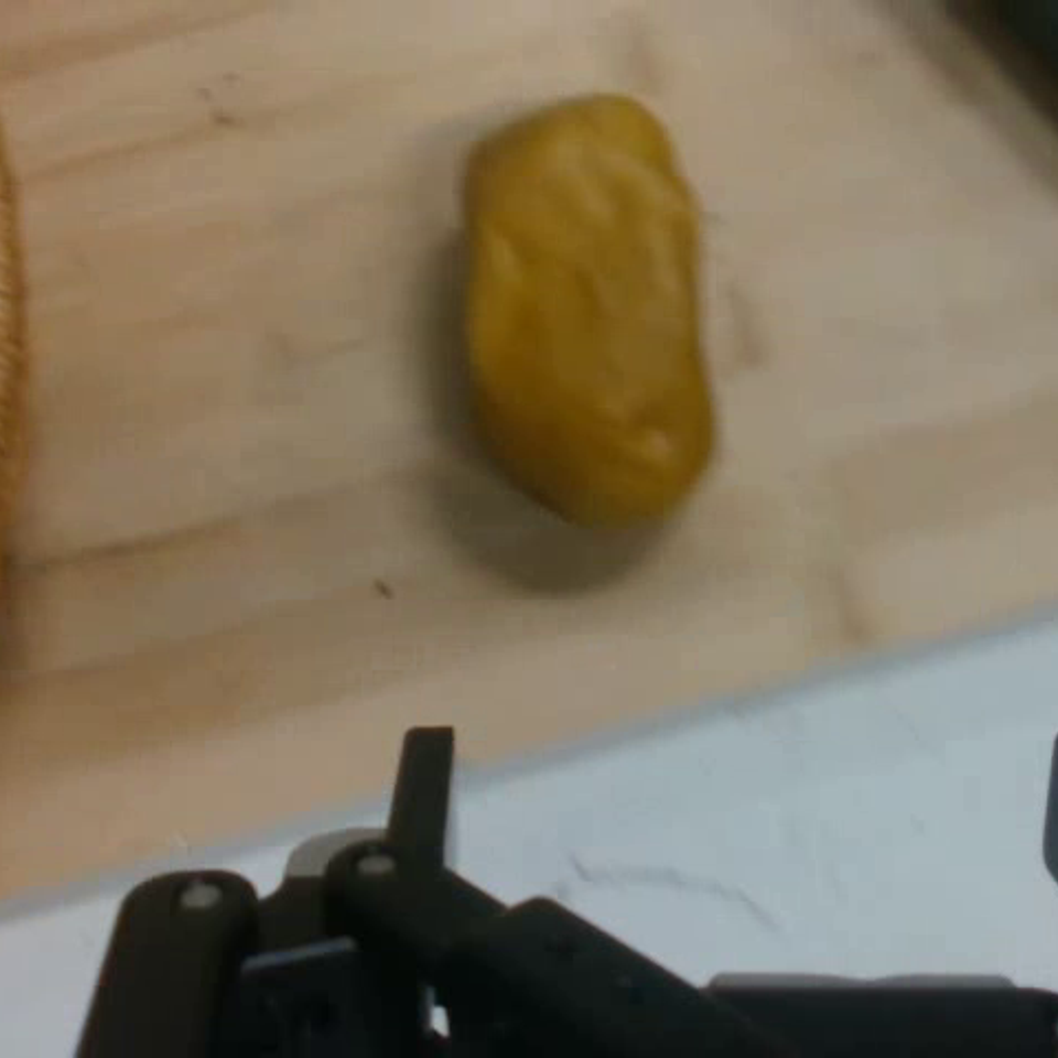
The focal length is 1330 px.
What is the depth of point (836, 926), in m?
0.29
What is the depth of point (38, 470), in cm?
31.8
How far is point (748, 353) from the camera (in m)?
0.31
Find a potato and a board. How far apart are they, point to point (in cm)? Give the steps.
Potato: pixel (589, 375), depth ~ 27.7 cm
Board: pixel (274, 567), depth ~ 31.0 cm
Gap across the image ~ 8.3 cm
Depth gap = 31.0 - 27.7 = 3.3 cm
Straight-line distance = sqrt(gap across the image**2 + depth gap**2) = sqrt(8.3**2 + 3.3**2) = 8.9 cm
